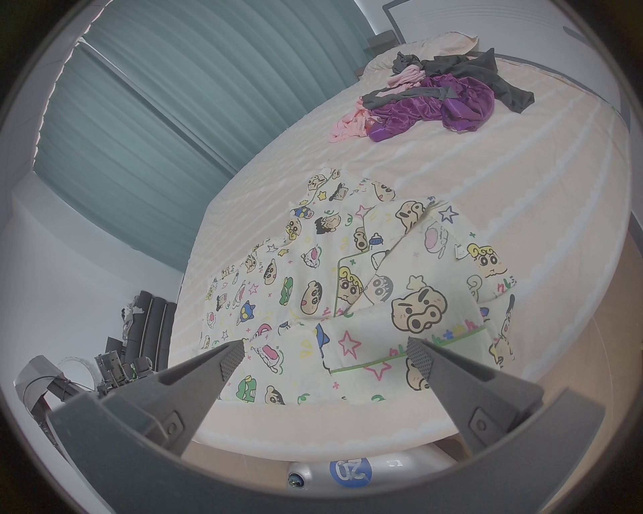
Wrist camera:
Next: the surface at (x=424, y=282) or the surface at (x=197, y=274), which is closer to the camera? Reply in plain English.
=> The surface at (x=424, y=282) is closer.
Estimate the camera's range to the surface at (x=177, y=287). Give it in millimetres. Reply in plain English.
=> Close to 1966 mm.
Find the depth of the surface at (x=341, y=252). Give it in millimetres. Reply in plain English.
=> Depth: 256 mm.
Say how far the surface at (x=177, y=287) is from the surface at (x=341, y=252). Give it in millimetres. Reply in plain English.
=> roughly 2677 mm
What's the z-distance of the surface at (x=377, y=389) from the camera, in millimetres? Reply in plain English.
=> 141 mm.
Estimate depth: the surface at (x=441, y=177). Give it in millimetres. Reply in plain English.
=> That's 226 mm.
